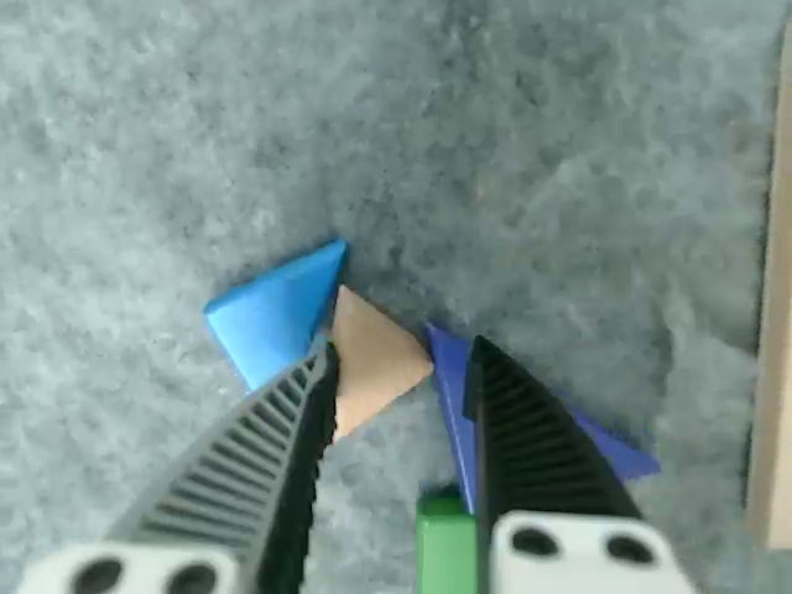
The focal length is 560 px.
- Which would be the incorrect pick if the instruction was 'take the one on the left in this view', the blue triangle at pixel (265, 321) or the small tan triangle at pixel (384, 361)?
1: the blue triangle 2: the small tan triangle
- 2
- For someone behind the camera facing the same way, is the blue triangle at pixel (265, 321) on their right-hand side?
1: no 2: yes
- 1
